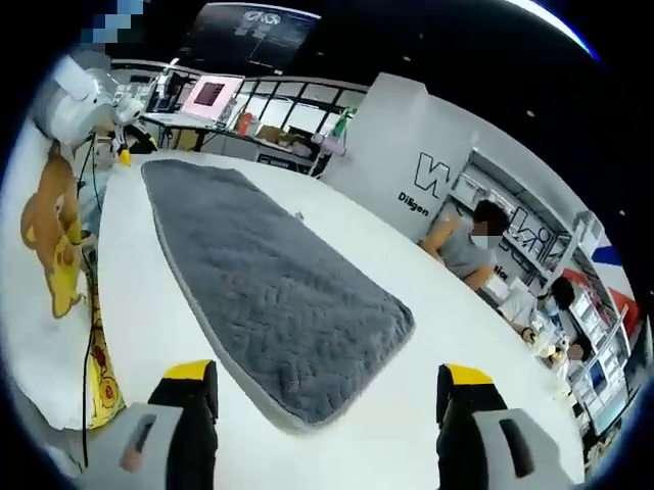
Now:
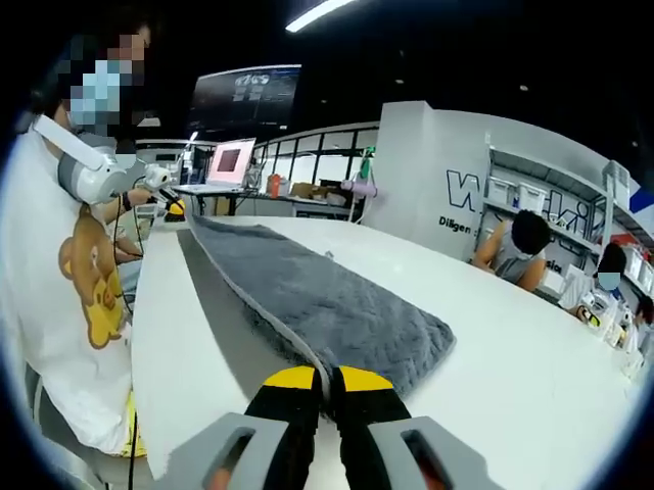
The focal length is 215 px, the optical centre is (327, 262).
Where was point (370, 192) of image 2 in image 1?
[338, 151]
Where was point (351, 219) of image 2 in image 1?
[311, 173]
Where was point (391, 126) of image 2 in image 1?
[381, 95]
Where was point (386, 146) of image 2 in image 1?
[369, 112]
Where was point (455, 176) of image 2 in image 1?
[427, 160]
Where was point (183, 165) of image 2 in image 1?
[155, 89]
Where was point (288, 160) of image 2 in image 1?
[263, 101]
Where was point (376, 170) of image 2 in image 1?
[350, 132]
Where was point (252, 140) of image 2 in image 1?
[240, 78]
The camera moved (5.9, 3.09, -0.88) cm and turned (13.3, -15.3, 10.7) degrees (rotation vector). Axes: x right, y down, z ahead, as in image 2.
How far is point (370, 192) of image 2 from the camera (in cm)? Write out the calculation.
In image 1: (338, 151)
Lens distortion: too large to triangulate
Depth by eye ≈ 275.6 cm
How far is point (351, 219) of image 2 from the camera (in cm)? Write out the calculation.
In image 1: (311, 173)
Lens distortion: too large to triangulate
Depth by eye ≈ 300.6 cm
